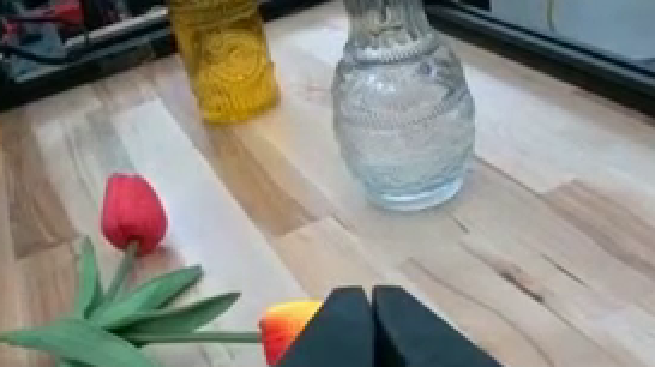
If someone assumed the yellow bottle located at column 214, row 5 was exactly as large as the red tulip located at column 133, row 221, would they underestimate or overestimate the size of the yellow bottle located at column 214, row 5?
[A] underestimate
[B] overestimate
A
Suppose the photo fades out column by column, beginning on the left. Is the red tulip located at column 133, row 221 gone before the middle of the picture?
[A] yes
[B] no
A
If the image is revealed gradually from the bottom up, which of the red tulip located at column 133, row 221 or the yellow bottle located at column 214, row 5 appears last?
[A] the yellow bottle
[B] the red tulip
A
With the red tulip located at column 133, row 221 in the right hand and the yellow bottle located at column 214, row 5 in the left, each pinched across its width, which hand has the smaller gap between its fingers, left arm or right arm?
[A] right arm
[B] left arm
A
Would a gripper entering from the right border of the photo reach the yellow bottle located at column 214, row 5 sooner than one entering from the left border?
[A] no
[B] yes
A
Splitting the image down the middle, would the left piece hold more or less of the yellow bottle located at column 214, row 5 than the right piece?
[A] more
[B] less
A
